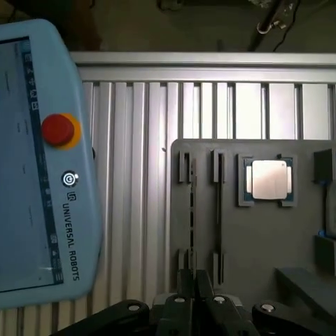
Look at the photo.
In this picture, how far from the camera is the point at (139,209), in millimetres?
approximately 318 mm
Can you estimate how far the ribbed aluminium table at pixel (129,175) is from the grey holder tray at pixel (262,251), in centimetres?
approximately 17.2 cm
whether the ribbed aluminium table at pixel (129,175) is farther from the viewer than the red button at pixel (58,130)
yes
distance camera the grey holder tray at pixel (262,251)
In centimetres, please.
approximately 30.2 cm
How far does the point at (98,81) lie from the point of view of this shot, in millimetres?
approximately 331 mm
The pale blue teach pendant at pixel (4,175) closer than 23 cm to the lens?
no
